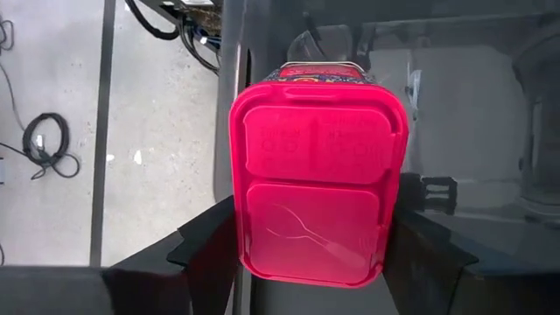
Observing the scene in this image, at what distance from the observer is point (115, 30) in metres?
1.328

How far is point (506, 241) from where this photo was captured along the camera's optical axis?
0.540 ft

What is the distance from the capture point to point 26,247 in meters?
1.502

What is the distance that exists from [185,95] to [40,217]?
106.4 cm

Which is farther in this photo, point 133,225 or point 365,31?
point 133,225

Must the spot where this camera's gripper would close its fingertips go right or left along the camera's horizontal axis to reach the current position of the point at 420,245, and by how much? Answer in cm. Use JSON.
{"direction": "right", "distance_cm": 2.5}

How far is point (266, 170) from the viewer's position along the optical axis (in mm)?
80

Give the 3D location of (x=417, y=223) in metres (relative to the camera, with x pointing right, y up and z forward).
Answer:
(0.037, -0.017, 0.078)

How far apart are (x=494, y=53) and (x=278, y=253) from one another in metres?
0.177

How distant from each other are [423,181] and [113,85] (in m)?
1.496

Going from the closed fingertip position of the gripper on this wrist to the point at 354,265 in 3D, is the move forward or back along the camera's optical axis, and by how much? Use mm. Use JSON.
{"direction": "back", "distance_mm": 22}

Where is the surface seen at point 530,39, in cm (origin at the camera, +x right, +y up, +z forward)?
(14.4, 7.0, 16.3)

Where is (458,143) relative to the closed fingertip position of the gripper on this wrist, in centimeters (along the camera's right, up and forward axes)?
(9.8, 3.0, 6.3)

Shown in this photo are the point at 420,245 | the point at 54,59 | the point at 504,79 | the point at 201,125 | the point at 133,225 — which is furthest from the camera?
the point at 54,59

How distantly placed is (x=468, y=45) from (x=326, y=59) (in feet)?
0.286

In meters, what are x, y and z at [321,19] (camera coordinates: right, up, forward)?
(0.028, 0.100, 0.200)

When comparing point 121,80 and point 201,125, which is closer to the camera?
point 201,125

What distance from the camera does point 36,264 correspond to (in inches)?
58.33

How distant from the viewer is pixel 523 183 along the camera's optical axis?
16.3cm

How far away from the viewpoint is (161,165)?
1238 millimetres

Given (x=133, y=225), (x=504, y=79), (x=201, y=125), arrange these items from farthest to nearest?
(x=133, y=225)
(x=201, y=125)
(x=504, y=79)

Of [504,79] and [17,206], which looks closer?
[504,79]

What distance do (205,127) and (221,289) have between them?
3.774 ft

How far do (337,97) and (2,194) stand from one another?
7.134ft

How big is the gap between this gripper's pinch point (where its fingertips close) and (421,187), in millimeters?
104

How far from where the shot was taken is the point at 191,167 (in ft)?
3.906

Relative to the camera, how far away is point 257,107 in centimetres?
7.4
